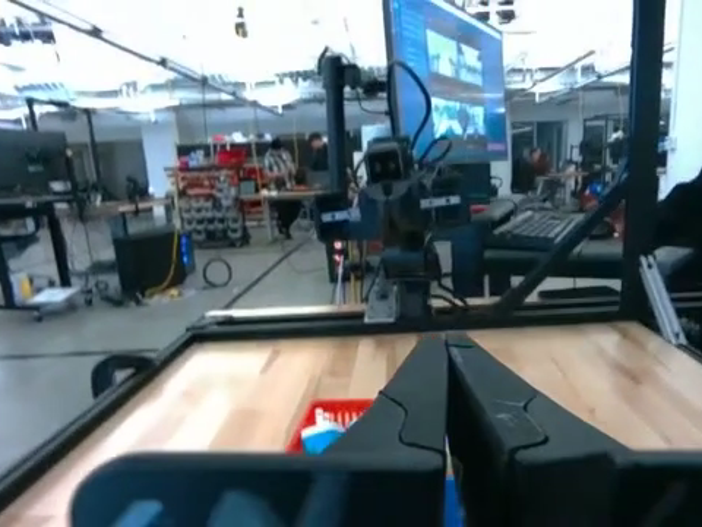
> how far away is the surface at (x=600, y=240) from the camera in this shot
About 3.5ft.
> Depth to the surface at (x=274, y=128), please.
About 17.3ft.
> How long would a straight line from the surface at (x=464, y=49) to the surface at (x=34, y=425) be?
About 8.3ft.
> Along the viewing direction, how far away is the surface at (x=660, y=428)?
About 1.4ft.
> The surface at (x=34, y=425) — depth?
About 7.8ft.
